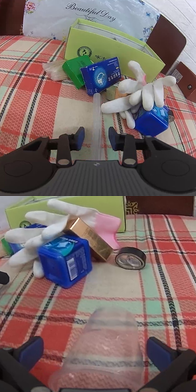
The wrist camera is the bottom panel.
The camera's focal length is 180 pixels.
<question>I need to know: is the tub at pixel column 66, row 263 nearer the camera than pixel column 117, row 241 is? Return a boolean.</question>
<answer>True</answer>
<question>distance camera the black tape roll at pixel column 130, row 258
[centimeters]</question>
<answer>Approximately 26.9 cm</answer>
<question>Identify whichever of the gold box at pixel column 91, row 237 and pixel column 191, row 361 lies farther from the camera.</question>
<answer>The gold box at pixel column 91, row 237</answer>
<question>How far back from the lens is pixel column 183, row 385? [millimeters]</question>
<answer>Approximately 56 mm</answer>
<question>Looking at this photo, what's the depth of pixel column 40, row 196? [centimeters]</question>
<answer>Approximately 48.4 cm</answer>
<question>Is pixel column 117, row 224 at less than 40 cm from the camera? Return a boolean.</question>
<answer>True</answer>
